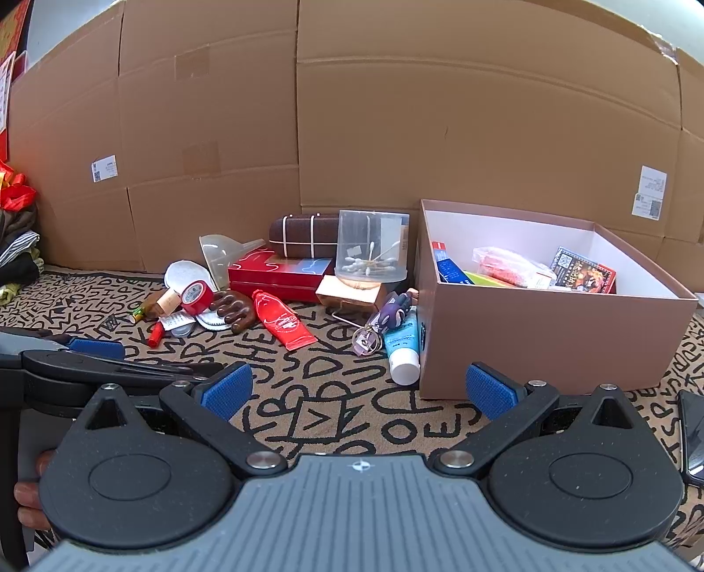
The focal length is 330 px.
Operator: Is the red tube seen at (283, 320) small enough across to fit a 3 inches opening?
Robot: yes
Operator: which is deeper the red tube seen at (283, 320) or the pink open box
Robot: red tube
Operator: Identify whichever of the blue-white tube seen at (401, 344) and the red tape roll lies farther from the camera.
Robot: red tape roll
